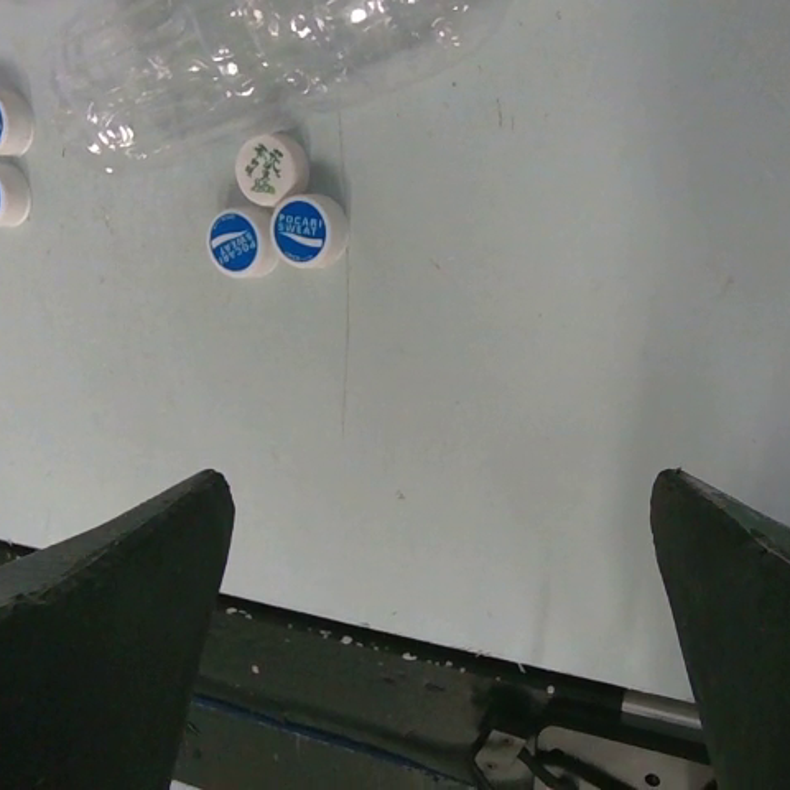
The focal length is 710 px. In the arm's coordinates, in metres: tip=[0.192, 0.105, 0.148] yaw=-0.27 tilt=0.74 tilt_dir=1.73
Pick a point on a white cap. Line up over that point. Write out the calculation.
White cap: at (274, 163)
Spot straight below the gripper: (573, 365)
Gap right in the picture ≈ -0.122 m
Gap up in the picture ≈ 0.080 m
Picture right, in the arm's axes = (cos(yaw), sin(yaw)) = (cos(-0.27), sin(-0.27)) = (0.964, -0.267)
Picture up, in the arm's axes = (-sin(yaw), cos(yaw)) = (0.267, 0.964)
Move = gap right × picture right + gap up × picture up = -0.122 × (0.964, -0.267) + 0.080 × (0.267, 0.964) = (-0.096, 0.110) m
Goal = tip + move = (0.192, 0.105) + (-0.096, 0.110) = (0.096, 0.215) m
Length of the move = √((-0.096)² + 0.110²) = 0.146 m
Lined up before moving (within 0.02 m)? 0.146 ≥ 0.02, so no
